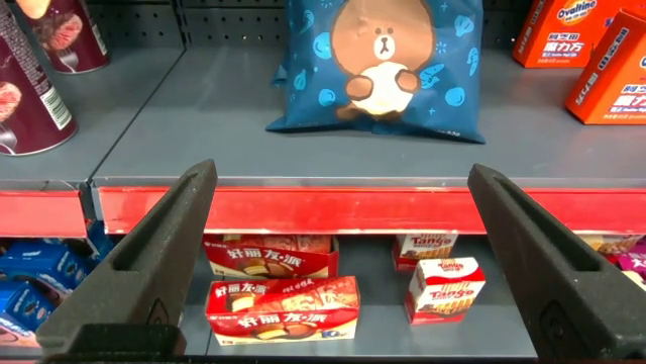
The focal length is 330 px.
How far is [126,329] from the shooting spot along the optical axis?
0.198 ft

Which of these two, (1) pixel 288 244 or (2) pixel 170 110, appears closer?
(2) pixel 170 110

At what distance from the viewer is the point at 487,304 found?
60.1 centimetres

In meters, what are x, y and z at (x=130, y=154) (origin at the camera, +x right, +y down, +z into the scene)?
(-0.178, -0.024, 0.307)

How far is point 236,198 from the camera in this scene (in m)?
0.277

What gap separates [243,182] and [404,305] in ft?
1.459

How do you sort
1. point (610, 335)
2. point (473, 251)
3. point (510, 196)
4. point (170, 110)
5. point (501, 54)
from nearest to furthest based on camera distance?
1. point (610, 335)
2. point (510, 196)
3. point (170, 110)
4. point (501, 54)
5. point (473, 251)

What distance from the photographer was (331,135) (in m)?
0.324

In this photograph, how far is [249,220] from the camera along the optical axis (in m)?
0.282

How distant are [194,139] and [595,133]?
39.1 centimetres

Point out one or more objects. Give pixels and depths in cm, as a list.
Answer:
- blue bag (380, 61): 27.2 cm

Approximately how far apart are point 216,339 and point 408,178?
477 millimetres

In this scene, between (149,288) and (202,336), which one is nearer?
(149,288)

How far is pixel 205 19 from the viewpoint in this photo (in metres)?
0.471

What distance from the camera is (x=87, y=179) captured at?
0.930 ft

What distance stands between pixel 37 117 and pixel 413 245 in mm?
536

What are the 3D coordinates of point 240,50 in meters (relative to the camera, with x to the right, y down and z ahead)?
(-0.118, -0.189, 0.483)

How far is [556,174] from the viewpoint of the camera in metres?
0.277
